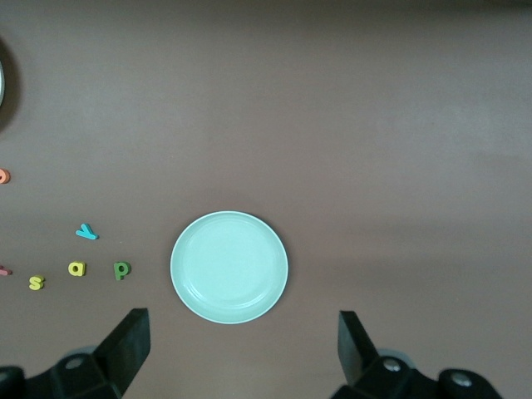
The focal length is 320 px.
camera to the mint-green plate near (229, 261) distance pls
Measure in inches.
22.1 in
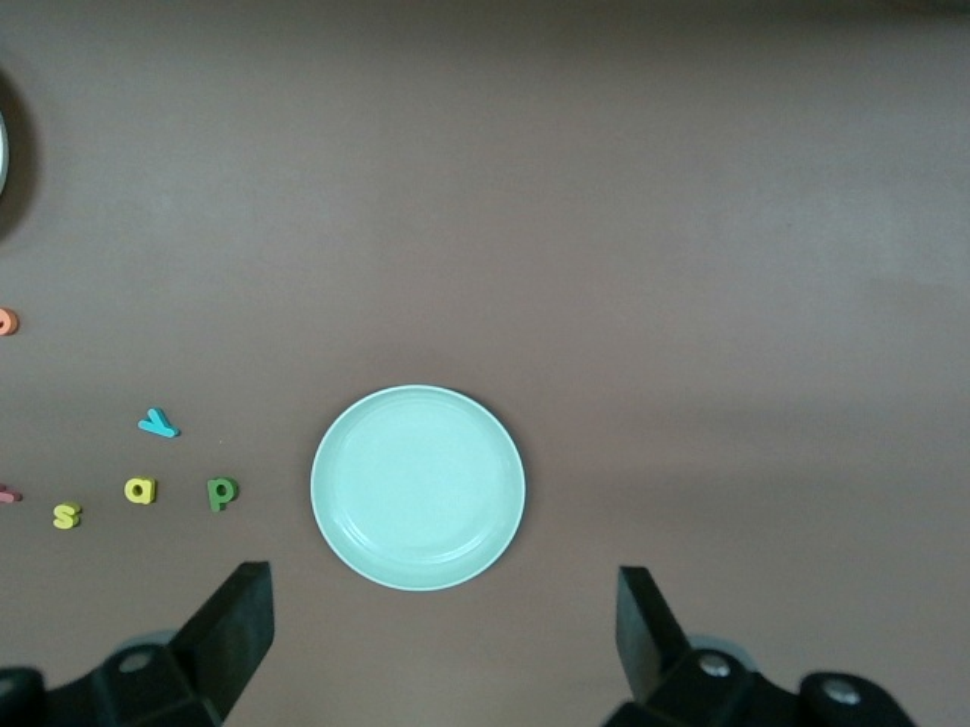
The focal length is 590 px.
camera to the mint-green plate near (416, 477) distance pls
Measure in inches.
22.1 in
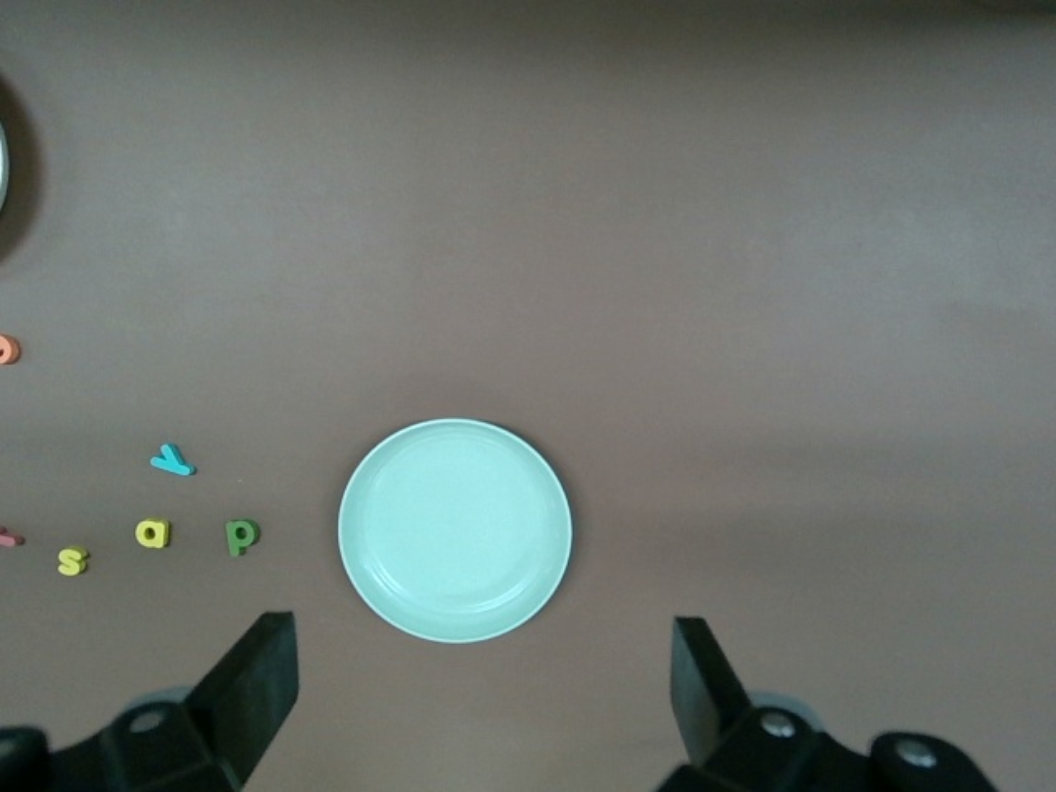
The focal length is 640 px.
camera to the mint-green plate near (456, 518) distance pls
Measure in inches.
22.1 in
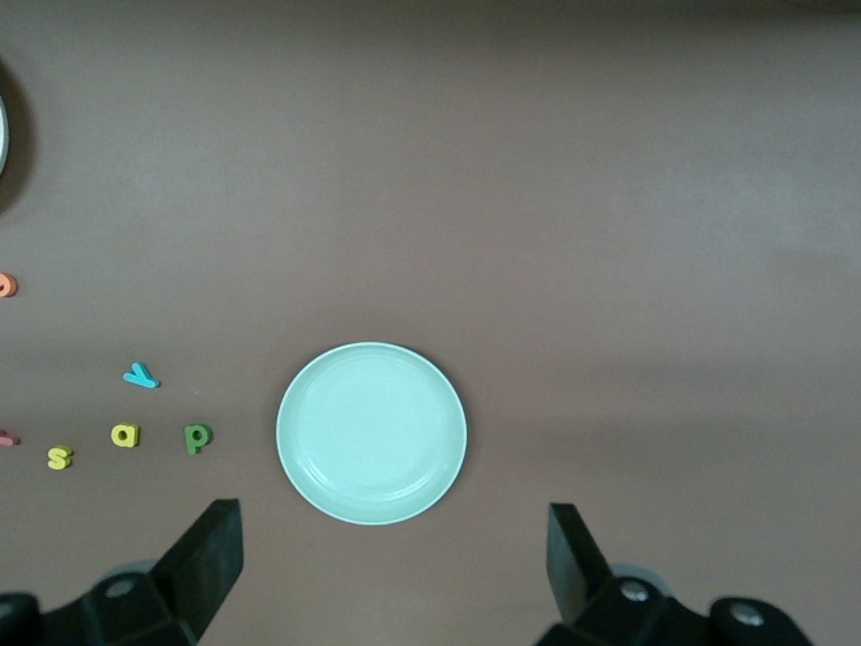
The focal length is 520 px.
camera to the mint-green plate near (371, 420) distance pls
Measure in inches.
22.1 in
